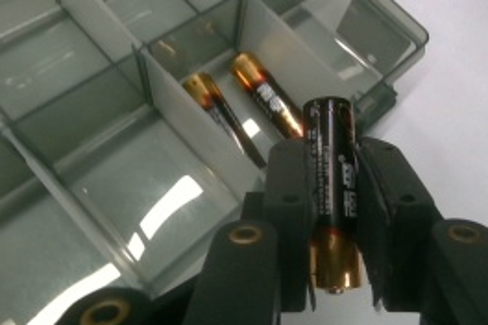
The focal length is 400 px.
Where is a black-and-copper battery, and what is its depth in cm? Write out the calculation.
Position in the image: (328, 122)
Opposite edges: (328, 98), (338, 291)
Size in the image = sqrt((338 - 328)^2 + (291 - 98)^2) = 193 px
True size: about 4.3 cm
Distance = focal length * true size / size in the image = 400 * 4.3 / 193 = 8.9 cm
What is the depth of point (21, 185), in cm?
14.7
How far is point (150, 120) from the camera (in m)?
0.17
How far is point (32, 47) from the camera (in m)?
0.17
